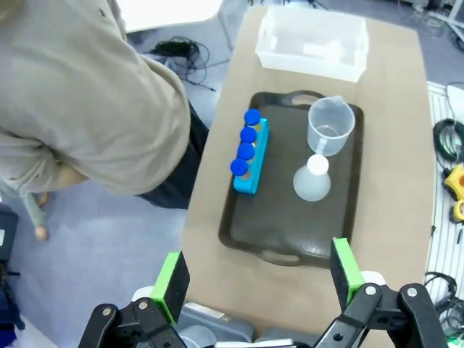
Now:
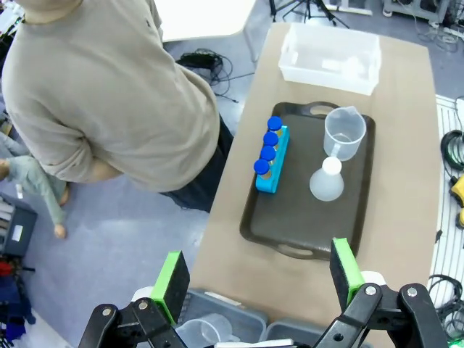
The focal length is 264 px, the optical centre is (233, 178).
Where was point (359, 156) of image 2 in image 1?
[346, 149]
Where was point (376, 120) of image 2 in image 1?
[364, 110]
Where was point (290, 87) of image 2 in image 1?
[269, 75]
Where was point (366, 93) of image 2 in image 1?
[352, 81]
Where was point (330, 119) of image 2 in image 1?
[315, 110]
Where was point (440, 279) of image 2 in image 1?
[434, 276]
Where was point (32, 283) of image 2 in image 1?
[19, 288]
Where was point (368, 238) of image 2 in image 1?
[359, 240]
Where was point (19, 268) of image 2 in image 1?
[4, 273]
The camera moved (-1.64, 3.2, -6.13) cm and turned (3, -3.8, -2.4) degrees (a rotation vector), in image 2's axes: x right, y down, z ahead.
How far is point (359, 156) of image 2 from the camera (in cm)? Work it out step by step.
Match in image 1: (346, 149)
Lens distortion: too large to triangulate
Estimated depth: about 63.3 cm
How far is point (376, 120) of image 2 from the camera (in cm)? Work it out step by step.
Match in image 1: (364, 110)
Lens distortion: too large to triangulate
Estimated depth: about 65.1 cm
